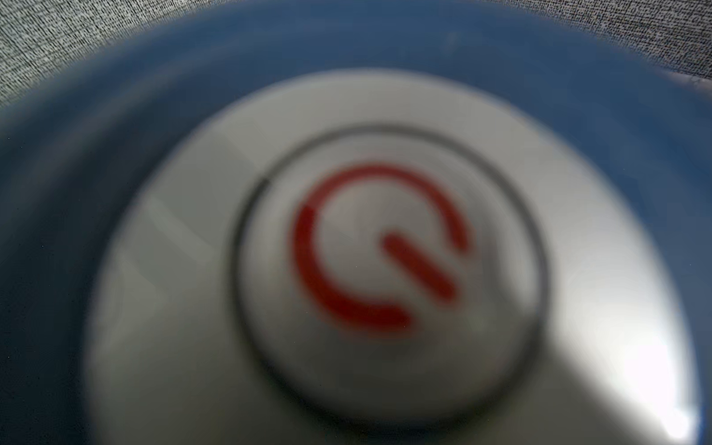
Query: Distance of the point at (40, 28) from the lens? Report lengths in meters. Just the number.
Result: 0.356
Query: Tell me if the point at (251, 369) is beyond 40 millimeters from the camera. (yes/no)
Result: Yes.
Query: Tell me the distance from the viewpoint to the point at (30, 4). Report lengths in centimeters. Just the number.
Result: 34.3
